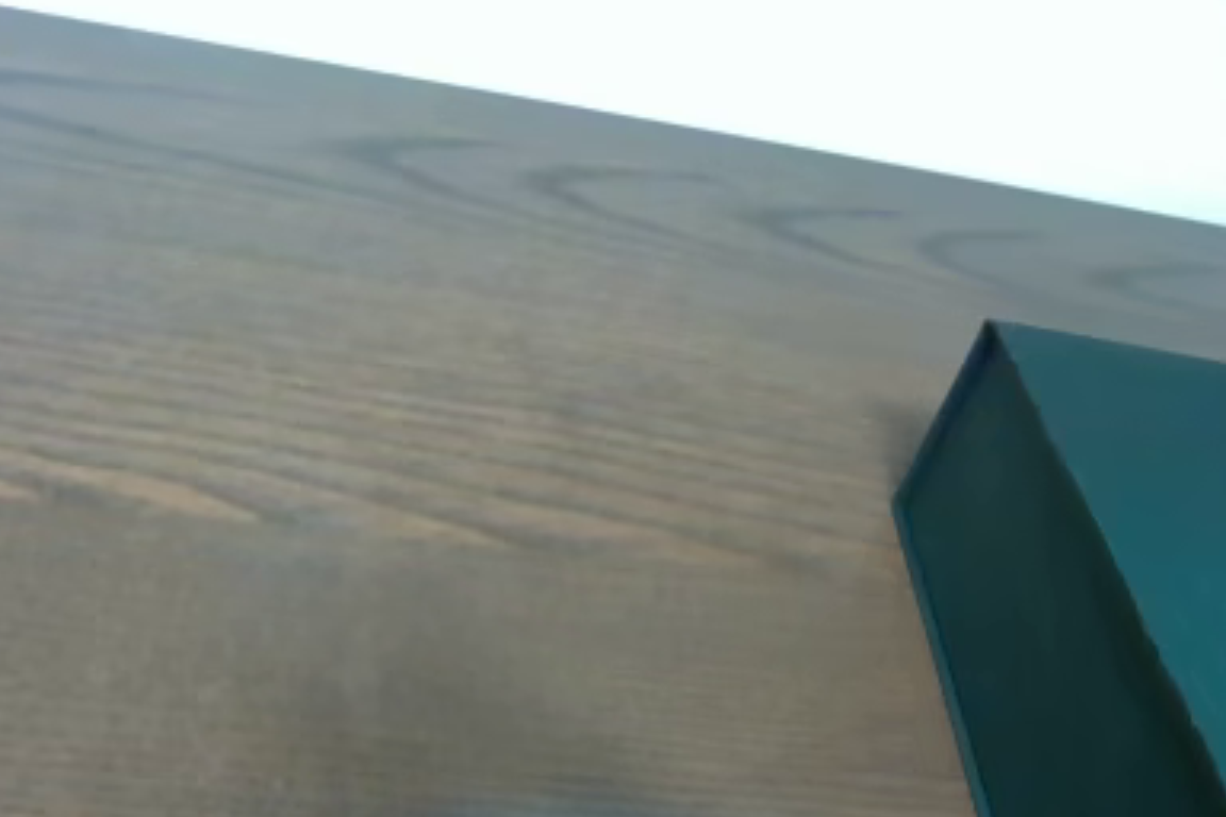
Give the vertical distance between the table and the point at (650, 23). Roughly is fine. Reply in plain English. Measured up from the table, the point at (650, 23) is at 2 inches.
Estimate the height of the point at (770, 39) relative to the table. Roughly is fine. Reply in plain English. Relative to the table, the height of the point at (770, 39) is 2 inches.
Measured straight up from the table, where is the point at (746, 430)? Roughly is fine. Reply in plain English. Relative to the table, the height of the point at (746, 430) is 0 inches.
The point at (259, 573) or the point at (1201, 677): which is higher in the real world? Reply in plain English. Of the point at (259, 573) and the point at (1201, 677), the point at (1201, 677) is higher.
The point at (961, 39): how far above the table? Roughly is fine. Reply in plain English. Measured up from the table, the point at (961, 39) is at 3 inches.
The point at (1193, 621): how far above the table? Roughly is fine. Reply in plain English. Relative to the table, the height of the point at (1193, 621) is 3 inches.
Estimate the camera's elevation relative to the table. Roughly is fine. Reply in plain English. The camera is 9 inches above the table.
